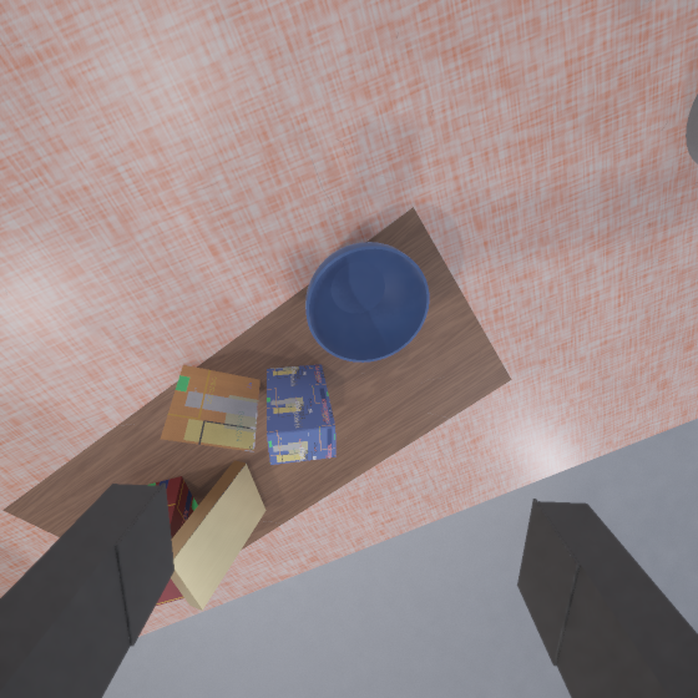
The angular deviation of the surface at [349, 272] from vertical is 89°.
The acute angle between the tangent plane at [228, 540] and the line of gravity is 33°.
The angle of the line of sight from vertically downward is 31°.
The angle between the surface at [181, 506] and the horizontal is 89°.
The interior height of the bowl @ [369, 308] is 4.2 centimeters.
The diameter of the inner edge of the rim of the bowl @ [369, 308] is 9.0 centimeters.
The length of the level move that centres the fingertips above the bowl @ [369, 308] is 6.9 centimeters.
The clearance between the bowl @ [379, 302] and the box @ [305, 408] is 3.3 centimeters.
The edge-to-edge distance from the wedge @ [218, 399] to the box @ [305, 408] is 0.7 centimeters.
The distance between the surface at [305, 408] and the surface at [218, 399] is 7.7 centimeters.
